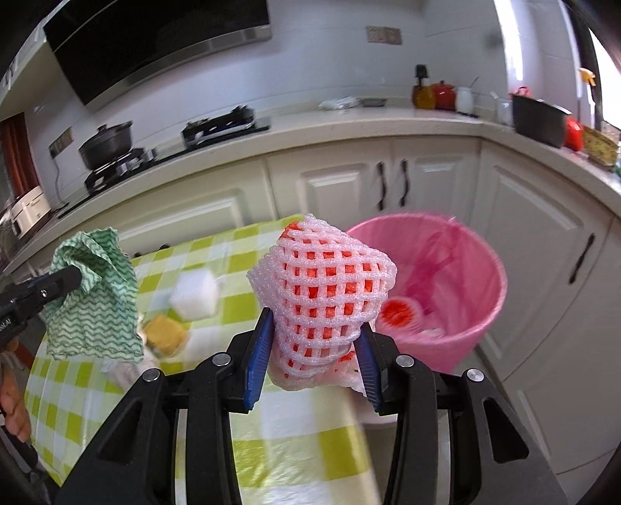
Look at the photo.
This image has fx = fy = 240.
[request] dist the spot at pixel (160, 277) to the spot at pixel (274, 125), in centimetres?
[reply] 46.6 cm
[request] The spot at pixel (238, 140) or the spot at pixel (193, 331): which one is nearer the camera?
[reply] The spot at pixel (193, 331)
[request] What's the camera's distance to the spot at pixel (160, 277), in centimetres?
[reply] 44.1 cm
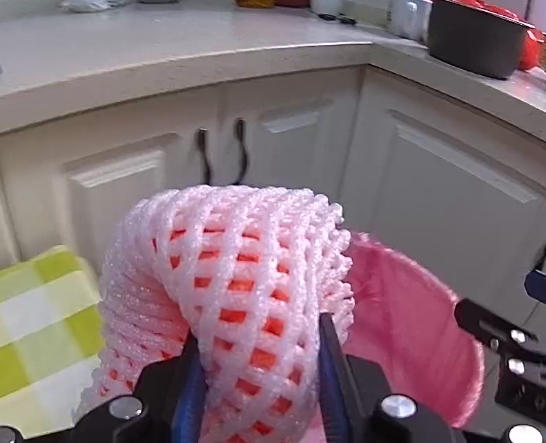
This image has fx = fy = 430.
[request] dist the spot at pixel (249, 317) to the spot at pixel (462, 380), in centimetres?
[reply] 28.1 cm
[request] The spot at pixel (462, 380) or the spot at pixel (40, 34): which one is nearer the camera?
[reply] The spot at pixel (462, 380)
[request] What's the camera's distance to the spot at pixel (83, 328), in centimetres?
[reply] 37.1 cm
